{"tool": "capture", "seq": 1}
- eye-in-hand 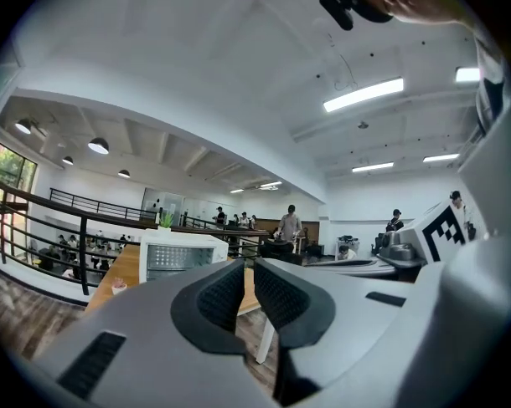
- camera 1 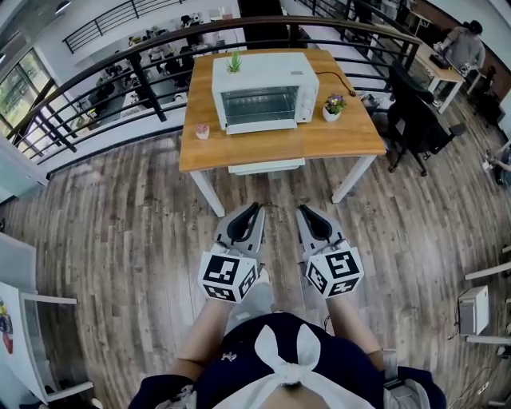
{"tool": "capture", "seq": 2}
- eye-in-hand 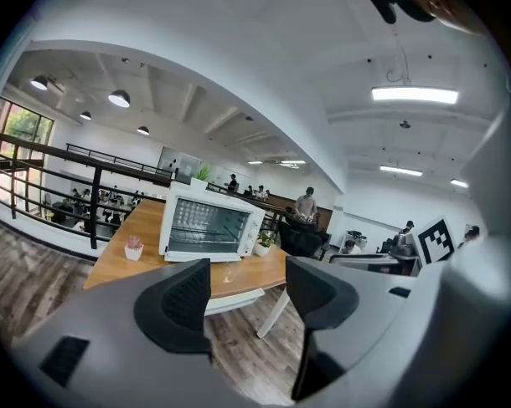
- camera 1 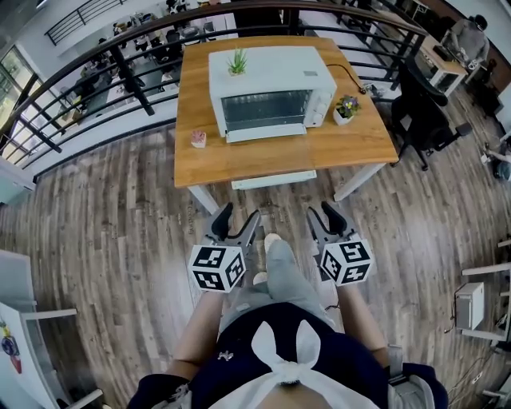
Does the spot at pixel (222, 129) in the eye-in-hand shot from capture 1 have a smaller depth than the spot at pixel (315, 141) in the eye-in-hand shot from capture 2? yes
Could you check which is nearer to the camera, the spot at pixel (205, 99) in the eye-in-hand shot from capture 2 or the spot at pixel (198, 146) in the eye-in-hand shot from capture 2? the spot at pixel (205, 99) in the eye-in-hand shot from capture 2
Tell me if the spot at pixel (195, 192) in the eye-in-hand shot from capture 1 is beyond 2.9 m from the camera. yes
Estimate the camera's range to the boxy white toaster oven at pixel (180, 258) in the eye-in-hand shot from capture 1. 0.71 m
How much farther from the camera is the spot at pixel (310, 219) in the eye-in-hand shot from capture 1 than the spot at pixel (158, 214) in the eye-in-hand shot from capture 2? 4.42 m
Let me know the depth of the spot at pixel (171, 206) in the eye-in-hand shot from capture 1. 5.59 m
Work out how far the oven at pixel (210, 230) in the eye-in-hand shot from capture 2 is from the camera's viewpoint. 0.73 m
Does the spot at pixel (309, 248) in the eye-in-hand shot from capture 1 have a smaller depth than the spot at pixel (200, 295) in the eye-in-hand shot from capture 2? no
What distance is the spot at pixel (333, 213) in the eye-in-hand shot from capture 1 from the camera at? 4.68 m
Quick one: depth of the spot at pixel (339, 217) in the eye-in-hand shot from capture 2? 4.52 m
